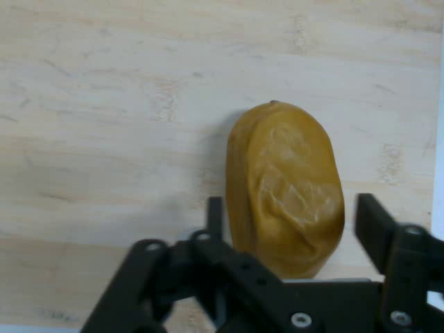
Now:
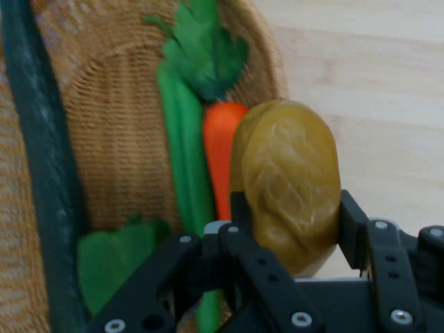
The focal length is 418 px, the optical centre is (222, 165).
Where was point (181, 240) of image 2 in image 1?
on the gripper
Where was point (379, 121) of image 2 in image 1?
out of view
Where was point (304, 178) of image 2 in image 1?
moved
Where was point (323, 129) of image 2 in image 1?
moved
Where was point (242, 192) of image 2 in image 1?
moved
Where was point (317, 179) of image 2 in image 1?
moved
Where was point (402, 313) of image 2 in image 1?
on the gripper
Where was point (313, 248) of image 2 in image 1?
moved
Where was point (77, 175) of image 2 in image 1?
out of view
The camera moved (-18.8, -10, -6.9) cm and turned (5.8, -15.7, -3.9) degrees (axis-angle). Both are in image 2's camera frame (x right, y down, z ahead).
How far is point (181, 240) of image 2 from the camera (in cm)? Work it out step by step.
Match in image 1: it moves with the camera, so can't triangulate
Estimated depth ≈ 14.3 cm
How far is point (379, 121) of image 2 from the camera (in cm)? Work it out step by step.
Match in image 1: out of view, so can't triangulate
Estimated depth ≈ 35.0 cm
